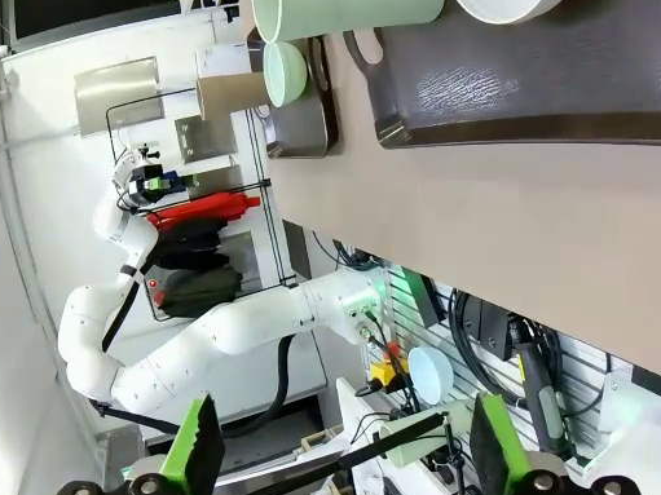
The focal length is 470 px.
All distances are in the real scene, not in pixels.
> Between the point at <29, 349> and the point at <86, 440>, what's the distance?
~120cm
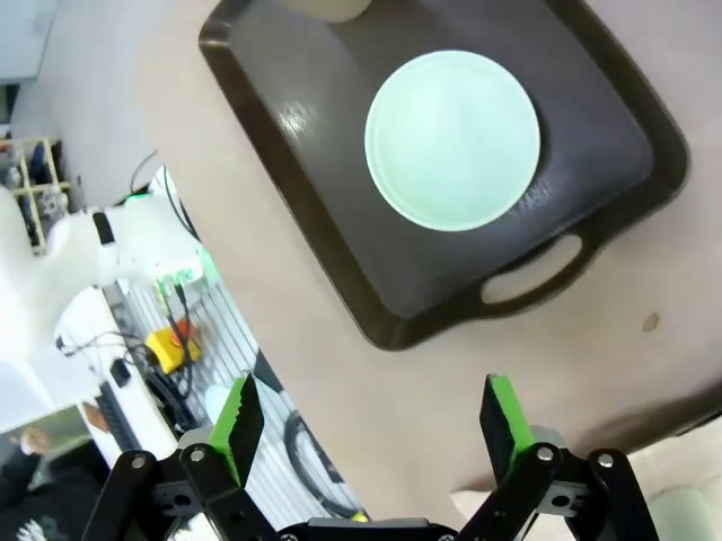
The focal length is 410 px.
> Between the mint-green bowl near <454, 141> and the point at <609, 162>, what's the distance?
~11cm
